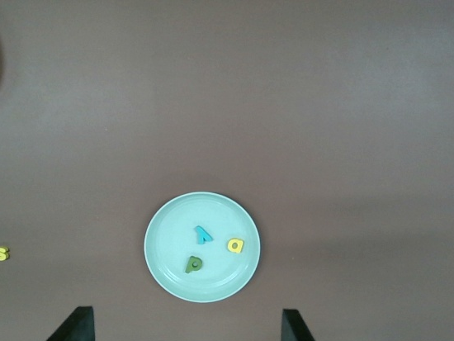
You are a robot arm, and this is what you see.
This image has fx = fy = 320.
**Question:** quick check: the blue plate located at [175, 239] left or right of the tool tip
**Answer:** Left.

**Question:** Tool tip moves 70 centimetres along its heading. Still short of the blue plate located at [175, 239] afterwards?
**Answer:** No.

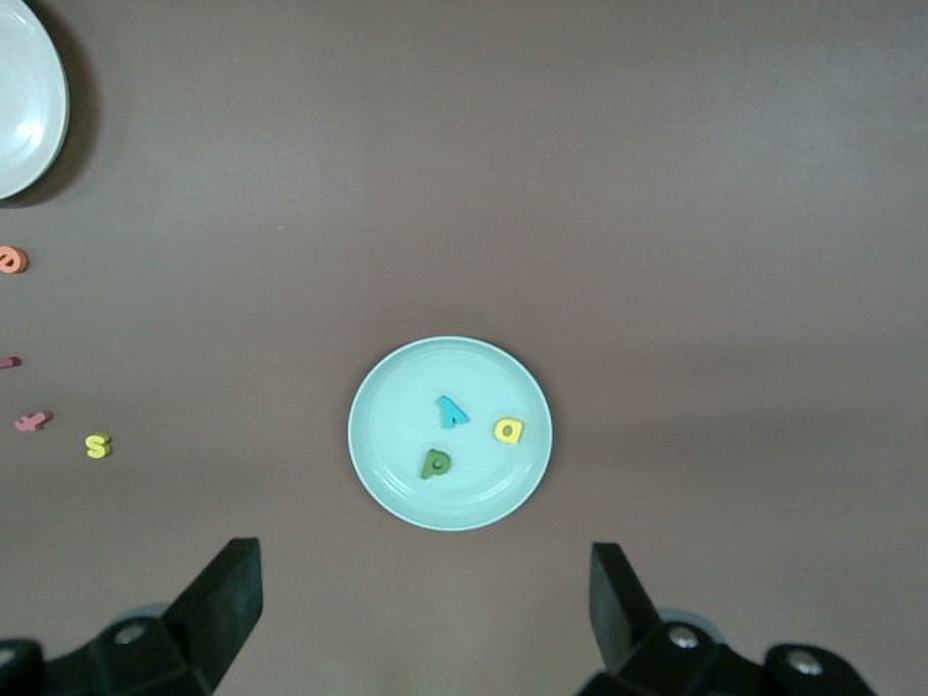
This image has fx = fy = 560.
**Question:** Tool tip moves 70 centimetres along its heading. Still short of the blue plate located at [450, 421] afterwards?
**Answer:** No.

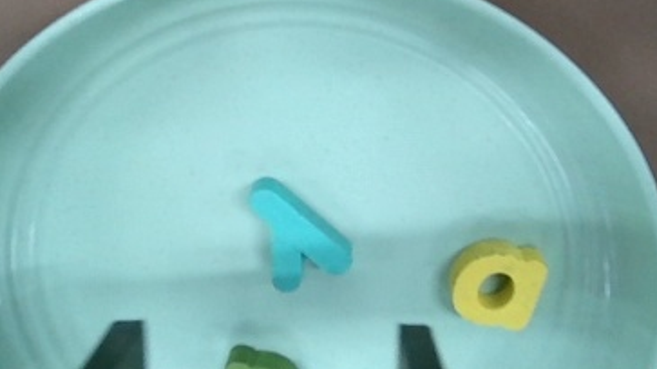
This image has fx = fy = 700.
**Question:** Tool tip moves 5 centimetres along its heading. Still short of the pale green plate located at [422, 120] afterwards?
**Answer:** No.

